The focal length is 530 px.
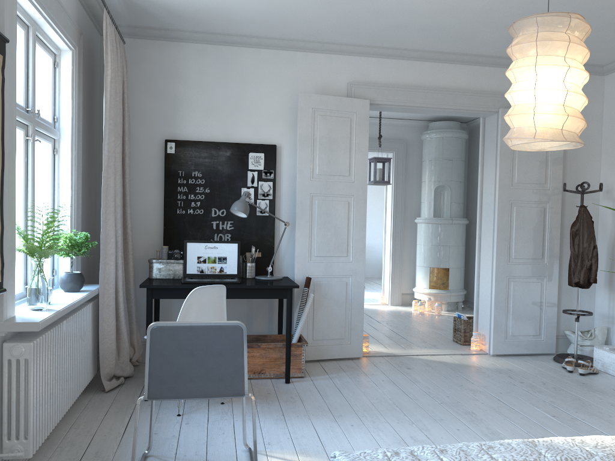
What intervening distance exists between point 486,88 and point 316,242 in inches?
87.1

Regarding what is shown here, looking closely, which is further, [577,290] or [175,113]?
[577,290]

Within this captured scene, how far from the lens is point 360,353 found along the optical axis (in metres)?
4.84

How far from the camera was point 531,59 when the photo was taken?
222 cm

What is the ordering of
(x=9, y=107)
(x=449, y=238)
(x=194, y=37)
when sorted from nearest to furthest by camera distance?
1. (x=9, y=107)
2. (x=194, y=37)
3. (x=449, y=238)

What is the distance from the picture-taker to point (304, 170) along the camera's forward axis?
15.1ft

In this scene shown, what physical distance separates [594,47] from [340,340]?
11.2ft

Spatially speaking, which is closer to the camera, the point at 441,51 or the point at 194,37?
the point at 194,37

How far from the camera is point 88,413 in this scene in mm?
3354

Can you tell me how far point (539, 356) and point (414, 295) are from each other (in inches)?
118

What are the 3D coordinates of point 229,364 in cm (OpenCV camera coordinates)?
(-35, 55, 236)

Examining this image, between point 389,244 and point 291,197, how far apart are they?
3.66 meters

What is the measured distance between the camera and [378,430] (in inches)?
125

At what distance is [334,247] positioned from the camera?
4.72 m

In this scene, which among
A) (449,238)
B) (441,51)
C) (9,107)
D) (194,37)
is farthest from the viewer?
(449,238)

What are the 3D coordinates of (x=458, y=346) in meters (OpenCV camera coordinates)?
(1.56, 1.09, 5.49)

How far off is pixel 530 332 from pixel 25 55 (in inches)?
185

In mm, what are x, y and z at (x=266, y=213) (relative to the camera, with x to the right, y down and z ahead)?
(-361, -231, 4671)

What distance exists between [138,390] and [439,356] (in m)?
2.73

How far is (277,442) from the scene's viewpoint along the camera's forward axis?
2985mm

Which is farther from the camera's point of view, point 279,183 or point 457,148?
point 457,148

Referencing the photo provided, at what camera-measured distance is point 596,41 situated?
450 cm

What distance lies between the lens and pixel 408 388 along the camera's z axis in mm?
4033
